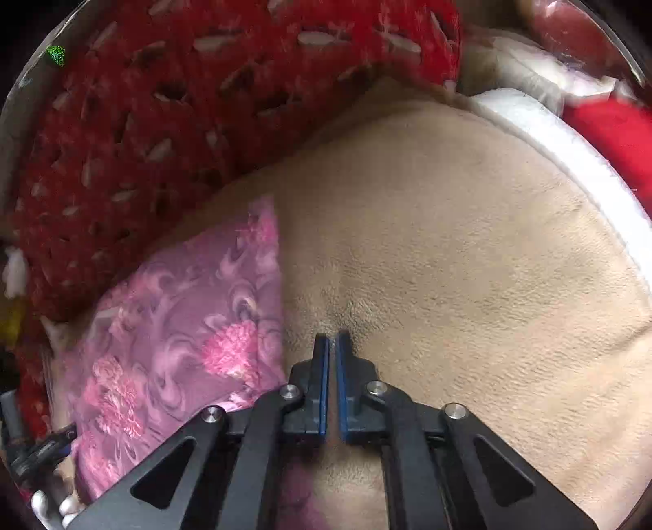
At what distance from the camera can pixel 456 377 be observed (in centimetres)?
8.5

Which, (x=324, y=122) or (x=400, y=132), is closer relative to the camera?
(x=400, y=132)

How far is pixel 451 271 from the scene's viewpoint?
0.344ft

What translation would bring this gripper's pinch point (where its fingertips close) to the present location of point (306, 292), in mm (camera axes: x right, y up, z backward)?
(-14, 29, -4)

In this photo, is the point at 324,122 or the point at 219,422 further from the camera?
the point at 324,122

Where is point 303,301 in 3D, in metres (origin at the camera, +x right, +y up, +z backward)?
(-0.014, -0.012, -0.132)

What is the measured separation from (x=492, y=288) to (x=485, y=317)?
0.045 ft

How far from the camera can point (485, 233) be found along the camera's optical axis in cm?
10.4

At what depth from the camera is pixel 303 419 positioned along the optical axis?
0.069 meters

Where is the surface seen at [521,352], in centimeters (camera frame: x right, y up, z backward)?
(7.6, -2.9, -7.5)

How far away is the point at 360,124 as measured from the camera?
0.192 meters

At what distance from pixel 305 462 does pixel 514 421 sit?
89mm

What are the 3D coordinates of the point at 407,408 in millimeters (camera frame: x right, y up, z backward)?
(24, -39, -67)

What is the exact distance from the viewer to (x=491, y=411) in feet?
0.235

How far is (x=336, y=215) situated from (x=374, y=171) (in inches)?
1.66

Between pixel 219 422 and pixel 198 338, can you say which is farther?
pixel 198 338

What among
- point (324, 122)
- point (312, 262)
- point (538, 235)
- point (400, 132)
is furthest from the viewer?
point (324, 122)

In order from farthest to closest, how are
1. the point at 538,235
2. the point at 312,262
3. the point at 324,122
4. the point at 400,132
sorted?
the point at 324,122
the point at 400,132
the point at 312,262
the point at 538,235

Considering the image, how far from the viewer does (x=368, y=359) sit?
0.344 ft

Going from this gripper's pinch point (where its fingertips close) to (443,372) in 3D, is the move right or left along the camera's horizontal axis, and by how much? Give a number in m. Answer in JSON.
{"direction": "right", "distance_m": 0.044}

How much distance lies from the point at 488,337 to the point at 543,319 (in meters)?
0.027

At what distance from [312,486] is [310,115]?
0.278 m

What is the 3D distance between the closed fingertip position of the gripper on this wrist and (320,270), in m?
0.042

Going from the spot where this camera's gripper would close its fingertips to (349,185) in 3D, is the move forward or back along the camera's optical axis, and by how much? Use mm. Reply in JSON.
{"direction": "forward", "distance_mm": 31}

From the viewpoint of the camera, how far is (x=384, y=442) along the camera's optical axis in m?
0.066

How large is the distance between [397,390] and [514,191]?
0.121 meters

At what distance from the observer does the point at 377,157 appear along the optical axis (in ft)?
0.532
